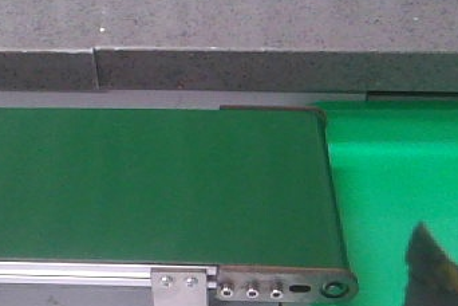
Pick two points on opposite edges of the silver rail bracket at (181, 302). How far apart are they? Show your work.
Physical span: about 3.4 cm
Opposite edges: (153, 302), (208, 302)
Span in pixels = 208 - 153 = 55 px
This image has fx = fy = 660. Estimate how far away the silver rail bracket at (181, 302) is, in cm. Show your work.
Distance = focal length * physical span / span in pixels = 660 * 3.4 / 55 = 40.8 cm
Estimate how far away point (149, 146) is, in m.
0.470
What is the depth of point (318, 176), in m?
0.441
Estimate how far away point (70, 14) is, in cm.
57.4
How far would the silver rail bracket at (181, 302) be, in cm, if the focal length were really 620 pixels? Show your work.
Distance = focal length * physical span / span in pixels = 620 * 3.4 / 55 = 38.3 cm
